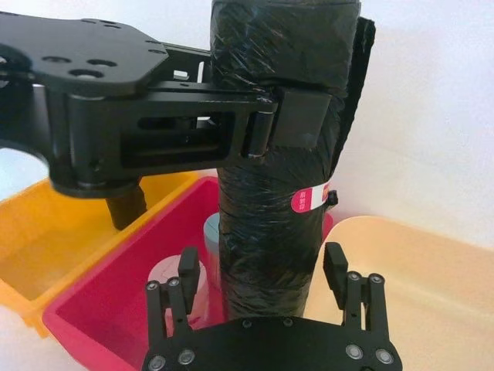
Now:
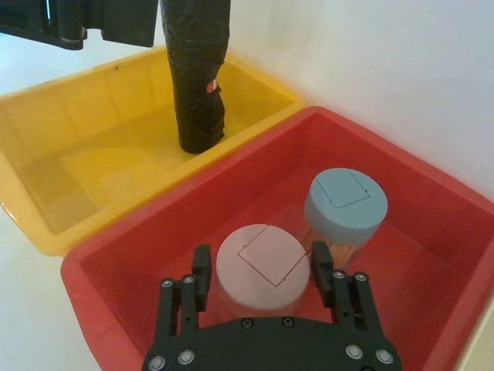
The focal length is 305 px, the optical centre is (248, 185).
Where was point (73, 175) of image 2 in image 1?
[24, 266]
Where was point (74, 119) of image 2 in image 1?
[19, 221]
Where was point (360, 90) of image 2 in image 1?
hidden
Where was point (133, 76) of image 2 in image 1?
hidden
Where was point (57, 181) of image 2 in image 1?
[9, 273]
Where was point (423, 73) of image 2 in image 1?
hidden
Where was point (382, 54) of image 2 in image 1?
hidden
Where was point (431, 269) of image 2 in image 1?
hidden
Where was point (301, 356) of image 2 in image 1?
on the gripper
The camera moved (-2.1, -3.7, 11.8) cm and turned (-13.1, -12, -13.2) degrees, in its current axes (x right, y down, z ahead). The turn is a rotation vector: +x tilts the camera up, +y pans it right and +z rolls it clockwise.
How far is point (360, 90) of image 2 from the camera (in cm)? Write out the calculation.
In image 1: hidden, so can't triangulate
Depth by eye ≈ 28.6 cm
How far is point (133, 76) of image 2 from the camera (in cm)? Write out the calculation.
In image 1: hidden, so can't triangulate
Depth by eye ≈ 32.4 cm
